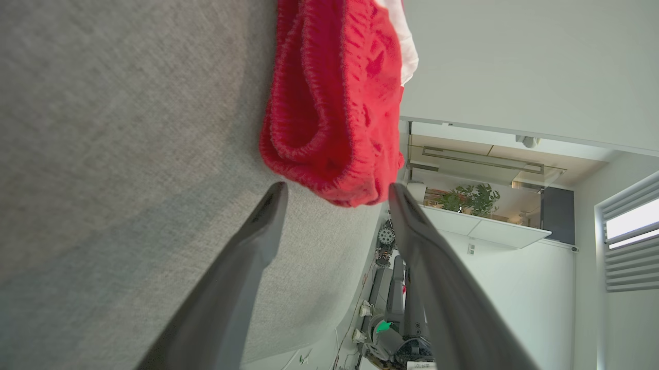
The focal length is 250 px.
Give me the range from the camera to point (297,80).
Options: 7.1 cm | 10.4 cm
10.4 cm
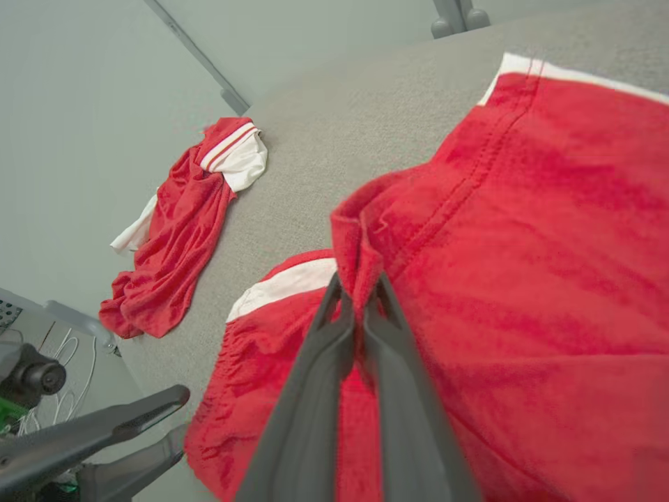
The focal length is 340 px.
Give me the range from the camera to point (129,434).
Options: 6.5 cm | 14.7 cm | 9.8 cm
14.7 cm
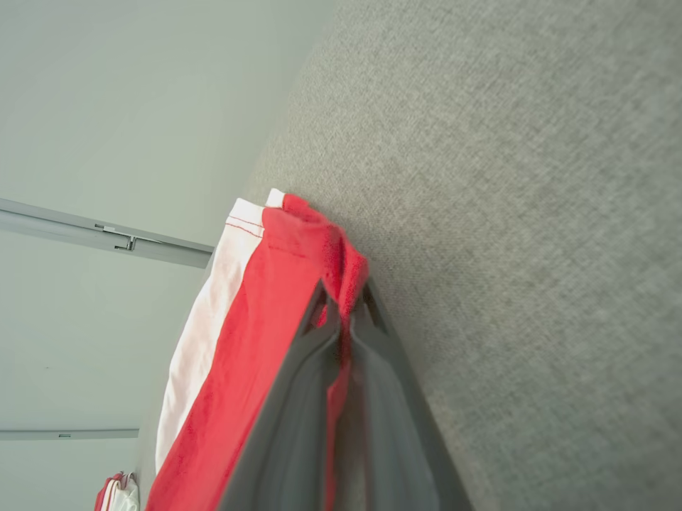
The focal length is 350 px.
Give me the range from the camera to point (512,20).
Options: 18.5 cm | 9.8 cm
9.8 cm
